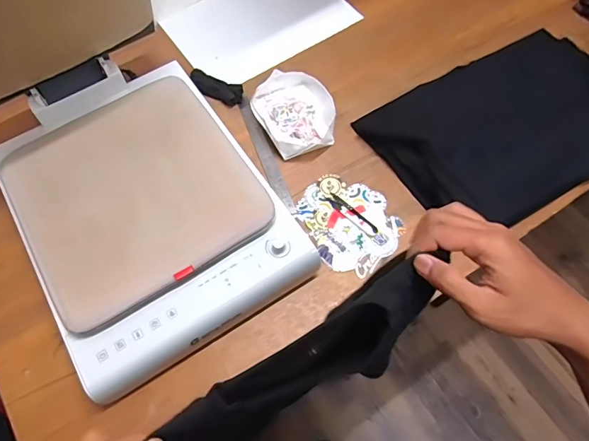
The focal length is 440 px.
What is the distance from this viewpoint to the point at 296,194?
86.9 cm

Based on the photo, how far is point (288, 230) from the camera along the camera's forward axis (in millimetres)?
747

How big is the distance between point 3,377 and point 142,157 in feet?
1.441

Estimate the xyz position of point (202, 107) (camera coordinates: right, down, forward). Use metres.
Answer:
(-0.177, -0.215, 0.820)

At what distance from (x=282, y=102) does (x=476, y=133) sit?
39.5 centimetres

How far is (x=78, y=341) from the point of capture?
649 millimetres

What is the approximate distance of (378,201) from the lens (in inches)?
34.02

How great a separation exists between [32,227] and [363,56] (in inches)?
32.75

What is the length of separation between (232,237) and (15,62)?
20.10 inches

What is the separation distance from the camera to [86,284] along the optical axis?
682 mm

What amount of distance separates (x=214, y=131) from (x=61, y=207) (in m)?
0.297

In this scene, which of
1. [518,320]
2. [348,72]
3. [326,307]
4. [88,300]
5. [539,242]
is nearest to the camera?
[518,320]

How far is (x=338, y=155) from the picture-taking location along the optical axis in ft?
2.993

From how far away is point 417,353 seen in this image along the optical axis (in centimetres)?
149.6

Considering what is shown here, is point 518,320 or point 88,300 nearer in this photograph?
point 518,320

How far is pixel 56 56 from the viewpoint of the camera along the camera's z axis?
2.624 feet

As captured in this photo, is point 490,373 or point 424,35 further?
point 490,373

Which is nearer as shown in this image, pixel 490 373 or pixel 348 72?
pixel 348 72

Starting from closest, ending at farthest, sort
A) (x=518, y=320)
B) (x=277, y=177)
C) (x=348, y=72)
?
(x=518, y=320) → (x=277, y=177) → (x=348, y=72)

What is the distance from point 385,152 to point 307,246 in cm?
27.9

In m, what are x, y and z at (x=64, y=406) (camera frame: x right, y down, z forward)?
(-0.368, 0.299, 0.672)

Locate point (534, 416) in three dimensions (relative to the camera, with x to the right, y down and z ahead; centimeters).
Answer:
(74.1, 60.9, 141.8)

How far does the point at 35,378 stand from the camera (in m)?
0.701
